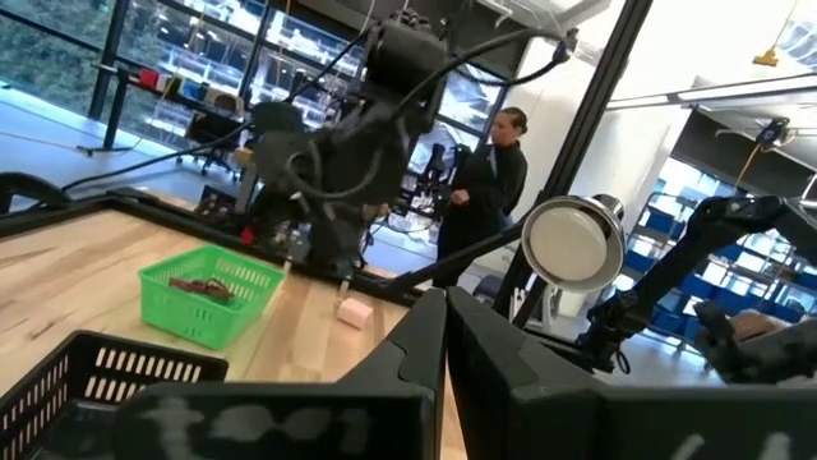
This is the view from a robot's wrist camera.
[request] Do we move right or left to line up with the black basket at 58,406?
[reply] left
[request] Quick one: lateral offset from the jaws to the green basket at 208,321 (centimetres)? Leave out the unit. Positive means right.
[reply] -22.2
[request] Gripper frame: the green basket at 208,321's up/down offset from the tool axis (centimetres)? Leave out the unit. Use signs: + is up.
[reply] -17.6
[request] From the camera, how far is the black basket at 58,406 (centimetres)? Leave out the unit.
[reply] 28.7
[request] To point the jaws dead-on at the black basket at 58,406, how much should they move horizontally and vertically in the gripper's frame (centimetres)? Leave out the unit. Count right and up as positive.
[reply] (-25.8, -15.6)
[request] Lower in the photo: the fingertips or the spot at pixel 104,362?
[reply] the spot at pixel 104,362
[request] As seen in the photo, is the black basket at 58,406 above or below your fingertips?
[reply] below
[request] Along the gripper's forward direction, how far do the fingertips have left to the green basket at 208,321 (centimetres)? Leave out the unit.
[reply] 27.5
